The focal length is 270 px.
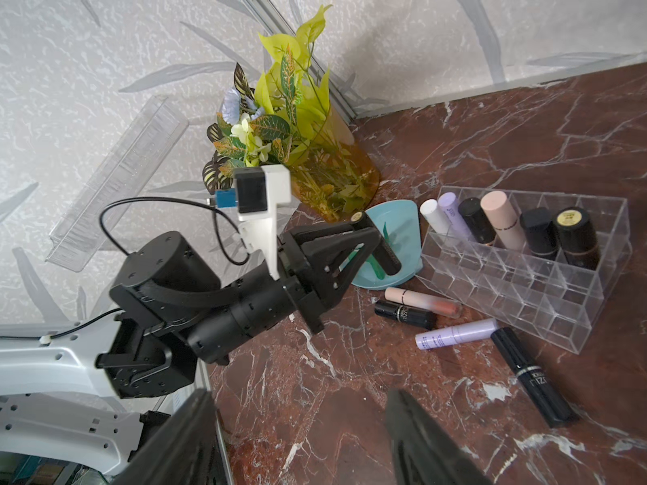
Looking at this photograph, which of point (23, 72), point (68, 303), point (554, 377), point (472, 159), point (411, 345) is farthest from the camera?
point (68, 303)

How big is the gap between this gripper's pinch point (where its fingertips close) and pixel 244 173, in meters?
0.160

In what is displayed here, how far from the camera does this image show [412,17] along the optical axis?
477 millimetres

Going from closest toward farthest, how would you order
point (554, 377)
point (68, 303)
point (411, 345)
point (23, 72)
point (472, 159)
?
1. point (554, 377)
2. point (411, 345)
3. point (472, 159)
4. point (23, 72)
5. point (68, 303)

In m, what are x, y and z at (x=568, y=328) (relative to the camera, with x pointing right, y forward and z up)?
(0.211, 0.259, -0.070)

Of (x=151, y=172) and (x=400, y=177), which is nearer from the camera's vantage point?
(x=400, y=177)

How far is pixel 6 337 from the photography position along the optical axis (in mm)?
224

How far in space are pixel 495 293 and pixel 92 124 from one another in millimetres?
740

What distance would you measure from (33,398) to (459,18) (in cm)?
76.1

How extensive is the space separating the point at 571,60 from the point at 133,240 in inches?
32.76

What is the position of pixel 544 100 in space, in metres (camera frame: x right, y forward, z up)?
(0.287, 0.390, 0.174)

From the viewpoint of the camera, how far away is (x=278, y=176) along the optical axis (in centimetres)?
21.4

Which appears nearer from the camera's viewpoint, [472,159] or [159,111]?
[472,159]

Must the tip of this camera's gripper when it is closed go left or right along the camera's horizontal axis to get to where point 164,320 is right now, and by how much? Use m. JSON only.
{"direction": "left", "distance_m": 0.132}

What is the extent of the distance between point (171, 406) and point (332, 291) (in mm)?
655

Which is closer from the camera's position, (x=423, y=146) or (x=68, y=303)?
(x=423, y=146)

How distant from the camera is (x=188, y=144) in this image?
61.1 cm

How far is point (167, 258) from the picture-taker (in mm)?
205

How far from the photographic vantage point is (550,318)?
0.269 m

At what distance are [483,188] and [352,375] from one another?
0.291m

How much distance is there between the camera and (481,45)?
1.493ft

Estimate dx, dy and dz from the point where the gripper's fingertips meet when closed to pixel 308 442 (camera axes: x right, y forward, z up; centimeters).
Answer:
(-1.3, 27.1, -20.0)

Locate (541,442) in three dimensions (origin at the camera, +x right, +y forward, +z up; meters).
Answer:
(0.173, 0.236, -0.150)

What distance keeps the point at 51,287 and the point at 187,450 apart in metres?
0.727

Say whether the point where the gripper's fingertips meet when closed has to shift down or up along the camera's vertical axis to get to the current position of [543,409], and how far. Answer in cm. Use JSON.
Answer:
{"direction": "down", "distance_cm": 7.2}

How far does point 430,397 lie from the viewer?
30.1 centimetres

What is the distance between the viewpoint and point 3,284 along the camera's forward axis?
501mm
